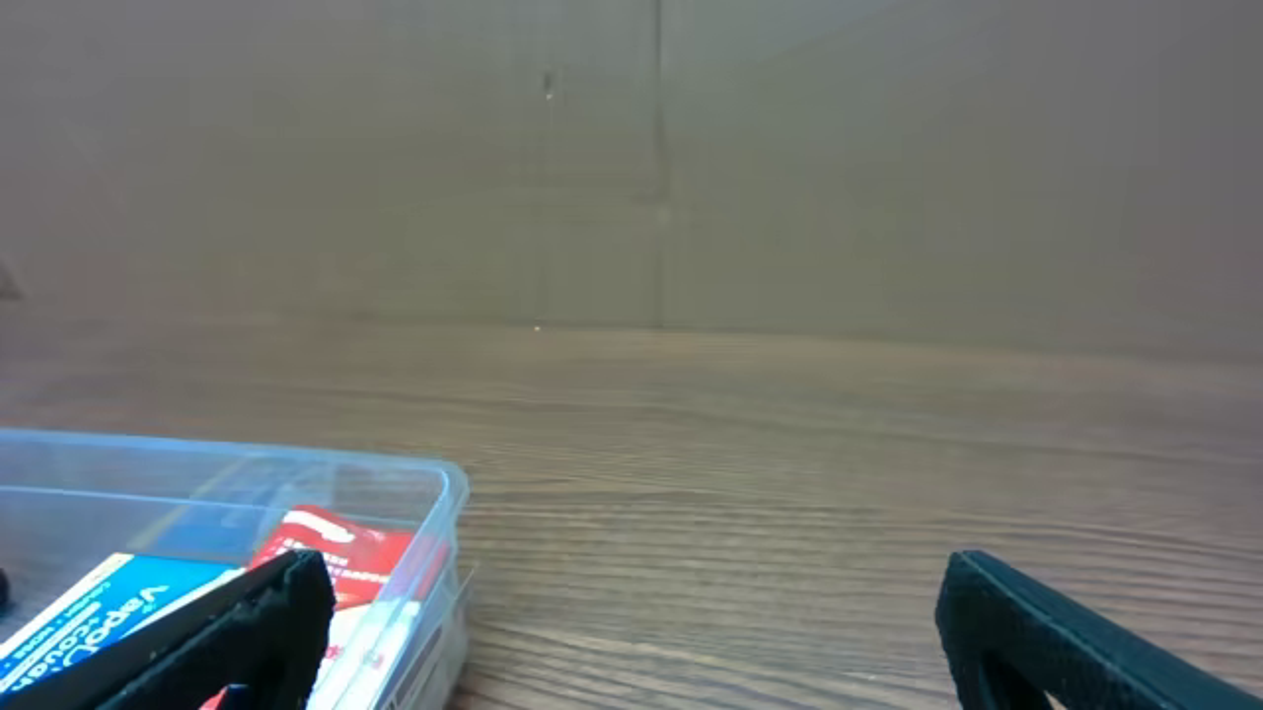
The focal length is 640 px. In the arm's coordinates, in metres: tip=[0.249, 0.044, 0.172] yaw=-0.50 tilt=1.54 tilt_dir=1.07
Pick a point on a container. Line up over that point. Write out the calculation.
Container: at (103, 494)
Where the gripper would land: below the image
Error right in the image ≈ -0.267 m
Error up in the image ≈ 0.181 m
Image right, in the arm's axes = (cos(yaw), sin(yaw)) = (cos(-0.50), sin(-0.50)) = (0.878, -0.479)
Image up, in the arm's axes = (-sin(yaw), cos(yaw)) = (0.479, 0.878)
Move = error right · image right + error up · image up = -0.267 · (0.878, -0.479) + 0.181 · (0.479, 0.878) = (-0.148, 0.287) m
Goal = tip + move = (0.249, 0.044) + (-0.148, 0.287) = (0.101, 0.331) m
Distance to move = √((-0.148)² + 0.287²) = 0.323 m
Lined up before the move (within 0.02 m)? 0.323 ≥ 0.02, so no
